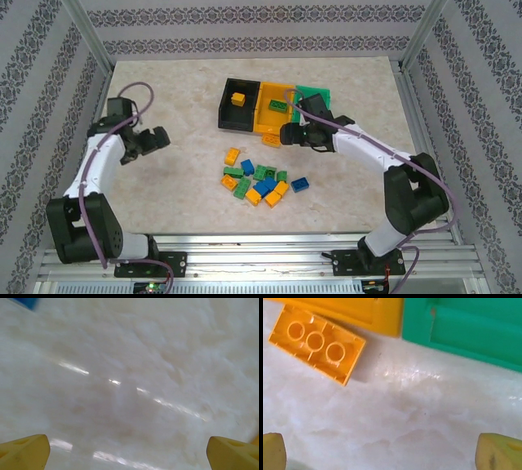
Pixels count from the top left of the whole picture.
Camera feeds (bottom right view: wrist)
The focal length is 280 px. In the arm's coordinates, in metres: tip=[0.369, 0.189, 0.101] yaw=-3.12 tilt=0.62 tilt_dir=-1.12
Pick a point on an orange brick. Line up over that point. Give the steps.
Orange brick: pixel (316, 344)
Going straight down, the gripper lands at: (419, 411)
Gap right in the picture ≈ -0.062 m
Gap up in the picture ≈ 0.044 m
Picture right, in the arm's axes = (cos(yaw), sin(yaw)) = (cos(-3.12), sin(-3.12)) = (-1.000, -0.022)
Picture up, in the arm's axes = (-sin(yaw), cos(yaw)) = (0.022, -1.000)
Move = gap right * picture right + gap up * picture up = -0.062 * (-1.000, -0.022) + 0.044 * (0.022, -1.000) = (0.063, -0.043) m
Goal = tip + move = (0.369, 0.189) + (0.063, -0.043) = (0.432, 0.146) m
Length of the move = sqrt(0.063^2 + (-0.043)^2) = 0.076 m
Lined up before moving (within 0.02 m)? 0.076 >= 0.02, so no
